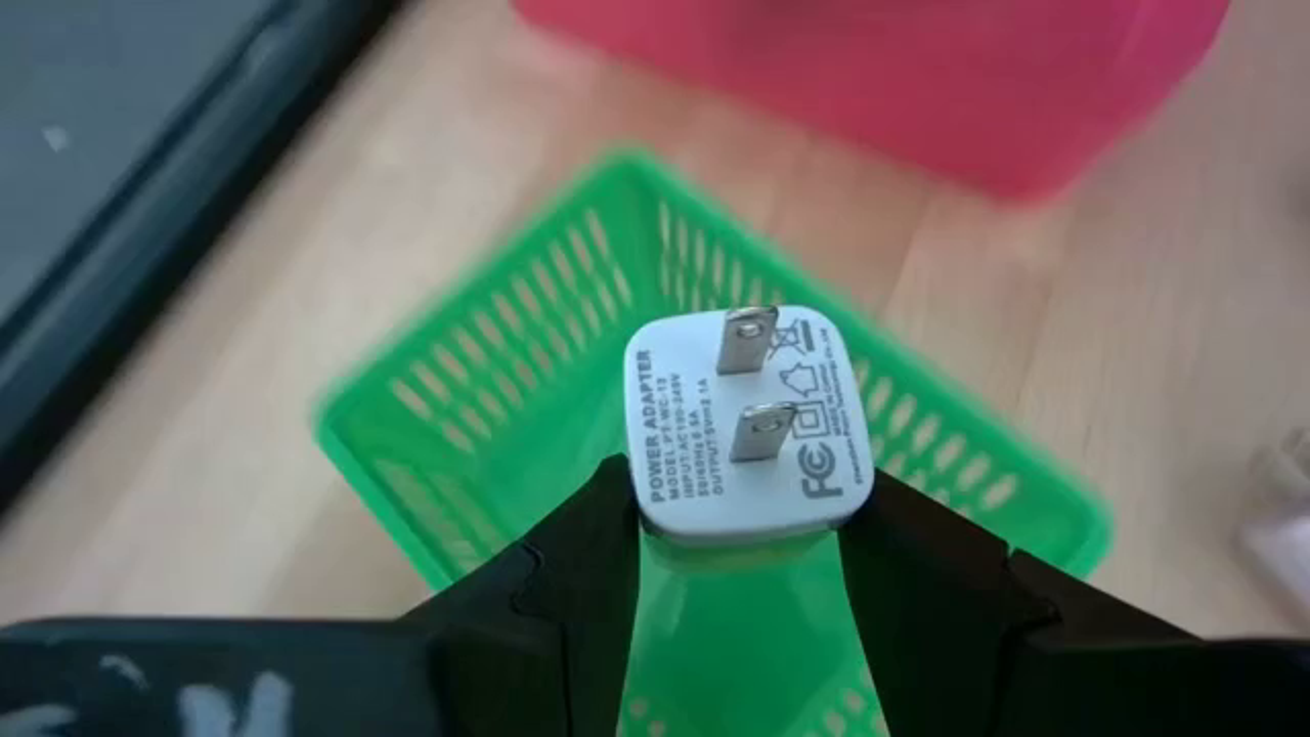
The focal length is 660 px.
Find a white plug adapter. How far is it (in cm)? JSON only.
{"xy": [748, 420], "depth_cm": 8.0}
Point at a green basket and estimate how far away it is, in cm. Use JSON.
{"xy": [514, 338], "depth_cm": 19.1}
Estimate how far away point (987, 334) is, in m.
0.211
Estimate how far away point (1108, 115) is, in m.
0.182
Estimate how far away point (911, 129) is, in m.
0.220
